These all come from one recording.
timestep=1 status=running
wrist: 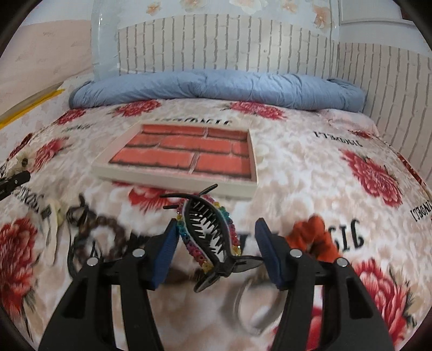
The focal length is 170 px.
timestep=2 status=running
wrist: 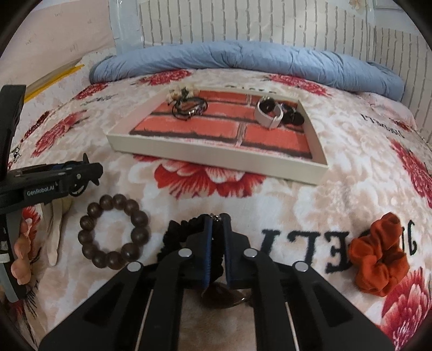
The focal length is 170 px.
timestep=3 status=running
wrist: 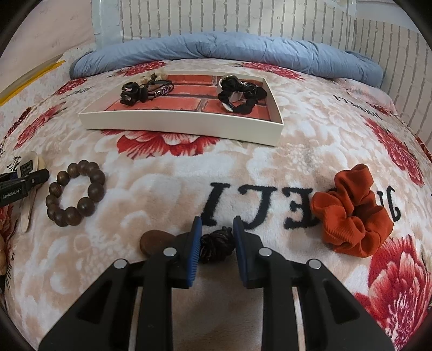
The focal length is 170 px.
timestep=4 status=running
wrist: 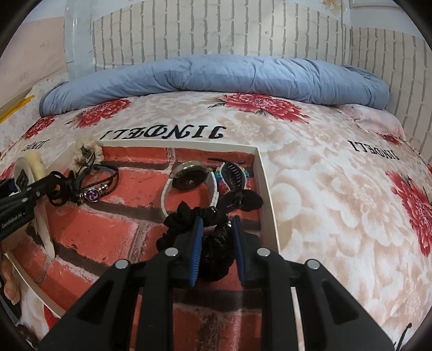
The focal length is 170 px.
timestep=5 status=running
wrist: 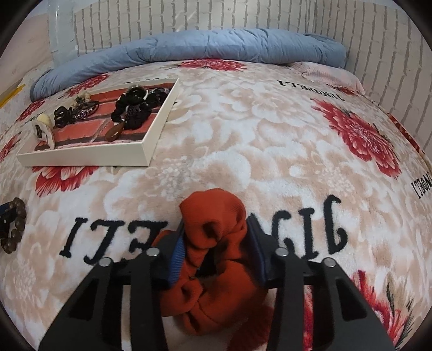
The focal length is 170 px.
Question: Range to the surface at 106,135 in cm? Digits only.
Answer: 20.2

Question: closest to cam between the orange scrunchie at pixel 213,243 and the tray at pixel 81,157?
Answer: orange scrunchie

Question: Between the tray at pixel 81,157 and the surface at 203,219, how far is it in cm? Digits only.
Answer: 18.6

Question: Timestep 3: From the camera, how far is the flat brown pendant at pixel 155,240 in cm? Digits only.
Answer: 11.1

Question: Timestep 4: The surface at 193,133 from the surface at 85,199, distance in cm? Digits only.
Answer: 21.9

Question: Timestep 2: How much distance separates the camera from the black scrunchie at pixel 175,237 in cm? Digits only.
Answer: 13.7

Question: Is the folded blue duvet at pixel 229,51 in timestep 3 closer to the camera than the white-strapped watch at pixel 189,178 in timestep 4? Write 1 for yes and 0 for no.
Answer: 0

